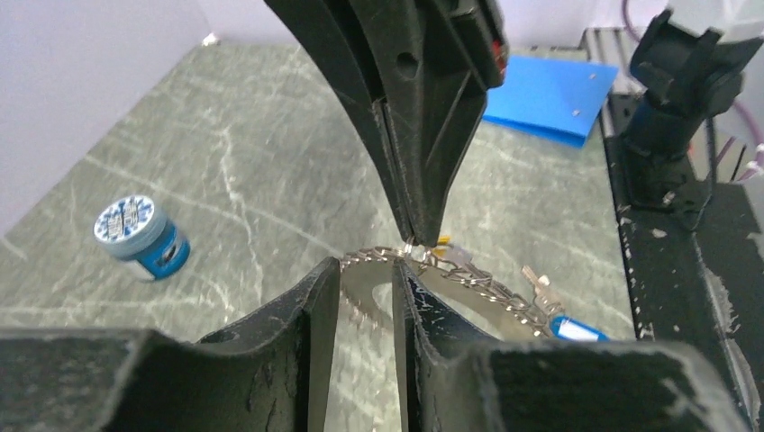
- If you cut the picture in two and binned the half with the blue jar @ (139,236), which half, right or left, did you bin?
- left
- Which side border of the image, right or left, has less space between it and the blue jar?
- left
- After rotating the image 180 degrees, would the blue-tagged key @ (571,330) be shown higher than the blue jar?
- yes
